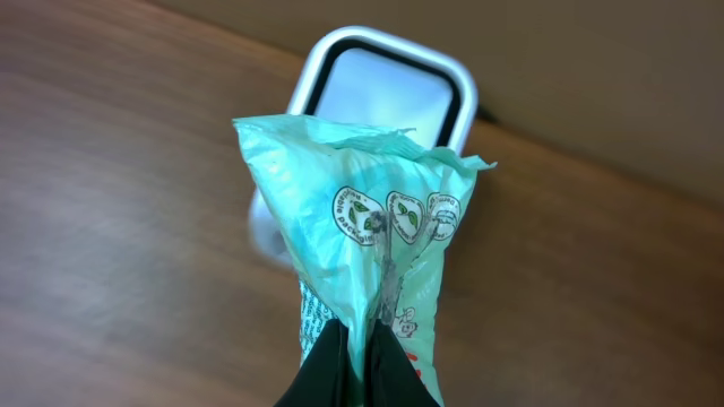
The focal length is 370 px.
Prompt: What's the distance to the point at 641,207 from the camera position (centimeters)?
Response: 28.4 cm, roughly.

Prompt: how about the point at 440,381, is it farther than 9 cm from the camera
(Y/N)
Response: Y

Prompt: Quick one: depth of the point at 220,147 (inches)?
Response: 10.1 in, roughly.

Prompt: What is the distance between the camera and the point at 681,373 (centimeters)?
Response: The camera is 23.8 cm from the point at 681,373.

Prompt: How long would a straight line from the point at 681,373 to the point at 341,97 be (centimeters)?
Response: Roughly 28.0 cm.

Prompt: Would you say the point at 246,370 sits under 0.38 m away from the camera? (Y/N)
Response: Y

